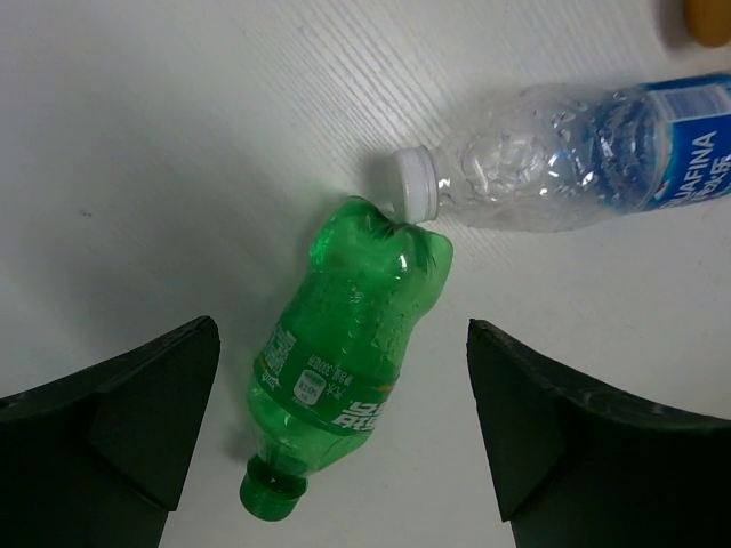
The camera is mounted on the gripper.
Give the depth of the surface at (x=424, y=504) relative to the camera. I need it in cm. 28.0
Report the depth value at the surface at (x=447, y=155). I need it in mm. 186
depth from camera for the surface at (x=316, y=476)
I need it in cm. 26.2
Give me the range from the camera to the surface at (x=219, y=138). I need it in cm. 20.3
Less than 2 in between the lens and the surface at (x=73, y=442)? no
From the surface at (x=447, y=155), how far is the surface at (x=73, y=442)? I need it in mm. 161
